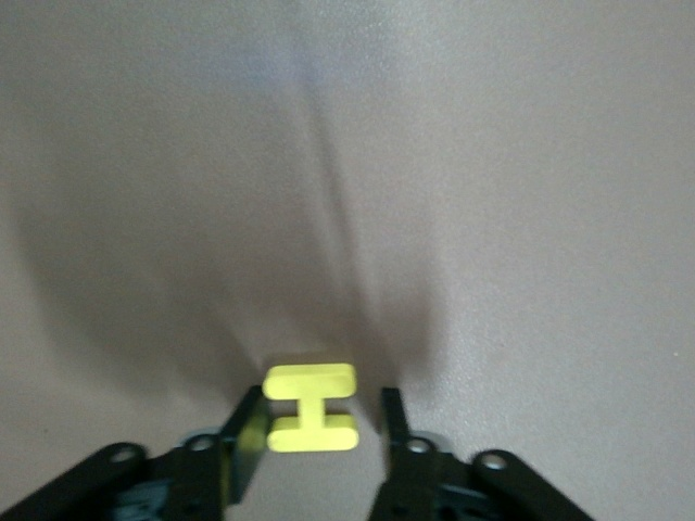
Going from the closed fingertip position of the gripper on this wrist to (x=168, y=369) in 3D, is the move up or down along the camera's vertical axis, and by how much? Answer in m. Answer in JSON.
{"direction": "up", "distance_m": 0.024}

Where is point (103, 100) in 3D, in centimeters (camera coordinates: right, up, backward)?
(-8.0, 5.4, -13.5)

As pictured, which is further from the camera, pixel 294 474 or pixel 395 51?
pixel 294 474

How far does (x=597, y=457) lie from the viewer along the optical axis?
159 millimetres

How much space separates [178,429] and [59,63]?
131 mm

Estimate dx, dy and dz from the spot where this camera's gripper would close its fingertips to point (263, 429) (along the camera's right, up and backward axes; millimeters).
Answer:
(-22, 2, 11)

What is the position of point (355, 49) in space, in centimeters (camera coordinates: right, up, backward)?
(0.1, 6.9, -13.3)

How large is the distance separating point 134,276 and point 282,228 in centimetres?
5.5

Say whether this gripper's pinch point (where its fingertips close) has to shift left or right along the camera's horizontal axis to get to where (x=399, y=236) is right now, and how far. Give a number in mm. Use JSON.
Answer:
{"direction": "right", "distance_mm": 27}

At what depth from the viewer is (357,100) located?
136 millimetres

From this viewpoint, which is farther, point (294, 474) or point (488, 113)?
point (294, 474)

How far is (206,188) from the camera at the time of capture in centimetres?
14.0

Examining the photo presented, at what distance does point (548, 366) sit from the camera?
0.499 ft

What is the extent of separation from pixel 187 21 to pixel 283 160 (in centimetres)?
5.2

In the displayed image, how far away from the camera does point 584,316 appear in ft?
0.488

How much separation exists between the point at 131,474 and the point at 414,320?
9.5cm

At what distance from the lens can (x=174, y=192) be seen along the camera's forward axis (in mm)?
141

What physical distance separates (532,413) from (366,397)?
6.2 cm

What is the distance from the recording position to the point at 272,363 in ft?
0.496

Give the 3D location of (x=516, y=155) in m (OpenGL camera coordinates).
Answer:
(0.055, 0.036, -0.139)

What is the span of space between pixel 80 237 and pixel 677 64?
20.5cm

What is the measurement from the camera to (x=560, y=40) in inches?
5.23

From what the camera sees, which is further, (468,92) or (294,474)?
(294,474)

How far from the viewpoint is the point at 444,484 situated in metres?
0.105

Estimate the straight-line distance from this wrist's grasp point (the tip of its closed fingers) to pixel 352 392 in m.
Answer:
0.027
